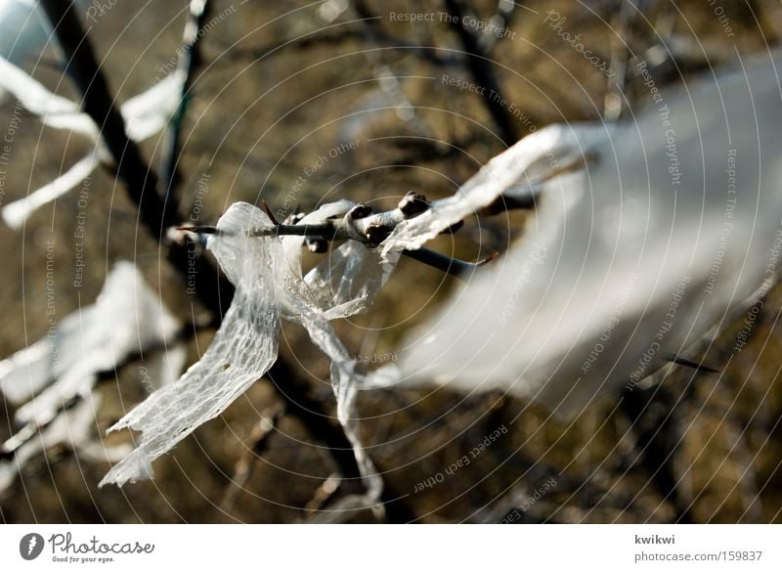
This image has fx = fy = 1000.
the tattered plastic ribbon near (259, 336) depth value: 33.3 cm
pixel (704, 110) depth value: 38.9 cm
pixel (707, 269) depth value: 38.6 cm
